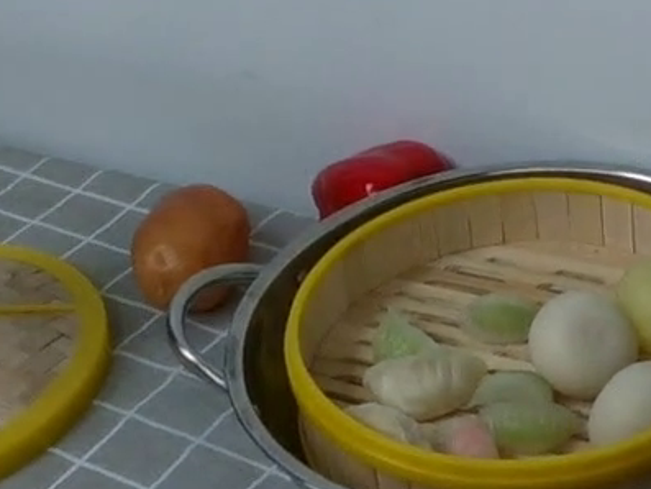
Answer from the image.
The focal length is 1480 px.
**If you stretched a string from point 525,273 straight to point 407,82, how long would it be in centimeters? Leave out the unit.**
14.2

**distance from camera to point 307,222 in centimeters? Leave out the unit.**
91.1

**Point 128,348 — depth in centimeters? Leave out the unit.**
82.9

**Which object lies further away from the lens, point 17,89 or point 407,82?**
point 17,89

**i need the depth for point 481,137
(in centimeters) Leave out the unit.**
82.5

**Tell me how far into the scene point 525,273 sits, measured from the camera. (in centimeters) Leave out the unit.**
75.2

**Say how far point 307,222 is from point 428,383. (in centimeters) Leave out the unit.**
27.6

